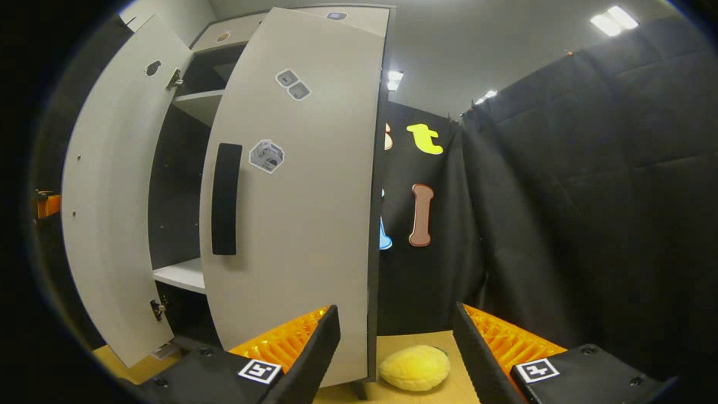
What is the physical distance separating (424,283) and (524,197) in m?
0.634

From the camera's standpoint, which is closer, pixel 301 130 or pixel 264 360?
pixel 264 360

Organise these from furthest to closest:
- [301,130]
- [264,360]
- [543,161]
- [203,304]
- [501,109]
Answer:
[501,109] > [543,161] > [203,304] > [301,130] > [264,360]

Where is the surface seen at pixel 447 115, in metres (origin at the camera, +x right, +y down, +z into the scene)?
(0.596, -0.686, 1.503)

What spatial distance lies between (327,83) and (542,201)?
92.3cm

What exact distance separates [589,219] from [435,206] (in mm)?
693

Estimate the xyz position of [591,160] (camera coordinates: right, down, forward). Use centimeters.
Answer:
(80.5, -17.5, 54.3)

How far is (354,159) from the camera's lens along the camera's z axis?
0.392 m

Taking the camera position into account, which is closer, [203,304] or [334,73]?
[334,73]

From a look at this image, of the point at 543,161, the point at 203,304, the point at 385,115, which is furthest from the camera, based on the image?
the point at 543,161

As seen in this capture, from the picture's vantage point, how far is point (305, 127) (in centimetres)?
36.1

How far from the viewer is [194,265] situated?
549 millimetres

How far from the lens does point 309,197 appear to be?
14.21 inches

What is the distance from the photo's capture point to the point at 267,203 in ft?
1.095

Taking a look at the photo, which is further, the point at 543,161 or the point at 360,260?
the point at 543,161

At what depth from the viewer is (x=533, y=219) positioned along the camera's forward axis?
2.669ft

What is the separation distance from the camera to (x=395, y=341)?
80.6 centimetres

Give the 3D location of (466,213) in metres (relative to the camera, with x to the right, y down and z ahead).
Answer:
(0.551, 0.065, 1.157)

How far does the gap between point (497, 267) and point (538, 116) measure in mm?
811

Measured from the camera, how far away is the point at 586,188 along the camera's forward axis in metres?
0.566

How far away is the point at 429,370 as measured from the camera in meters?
0.477

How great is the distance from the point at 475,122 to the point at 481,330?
142.5cm

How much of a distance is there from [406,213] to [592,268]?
0.798m
